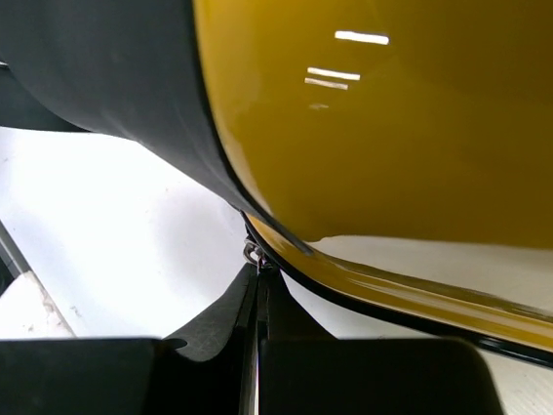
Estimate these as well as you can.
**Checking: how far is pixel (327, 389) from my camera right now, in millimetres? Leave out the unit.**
30

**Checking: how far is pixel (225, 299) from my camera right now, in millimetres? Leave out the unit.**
103

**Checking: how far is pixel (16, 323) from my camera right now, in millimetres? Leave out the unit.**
314

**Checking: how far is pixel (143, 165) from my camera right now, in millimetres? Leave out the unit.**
319

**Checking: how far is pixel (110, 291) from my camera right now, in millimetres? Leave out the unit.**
296

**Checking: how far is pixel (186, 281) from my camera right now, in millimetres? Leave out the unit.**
276

